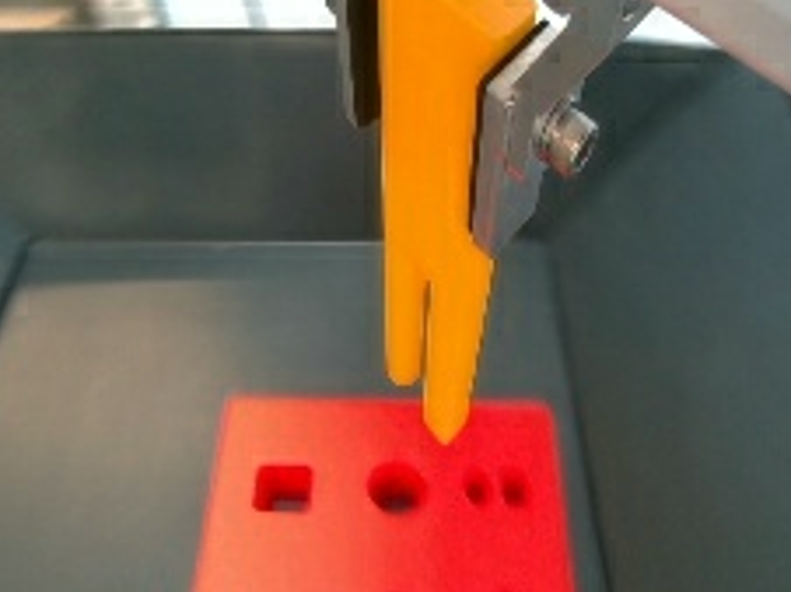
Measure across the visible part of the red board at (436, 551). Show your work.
Actual size ≈ 22.8 cm
Edge pixels: (204, 551), (568, 551)
Size in the image = 568 - 204 = 364 px
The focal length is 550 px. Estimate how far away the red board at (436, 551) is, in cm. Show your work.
Distance = focal length · actual size / size in the image = 550 · 22.8 / 364 = 34.5 cm
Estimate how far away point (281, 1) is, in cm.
51.3
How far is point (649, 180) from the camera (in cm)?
46.0
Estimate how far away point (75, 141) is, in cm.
45.1
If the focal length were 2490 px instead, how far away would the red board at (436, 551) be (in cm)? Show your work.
Distance = focal length · actual size / size in the image = 2490 · 22.8 / 364 = 156.0 cm
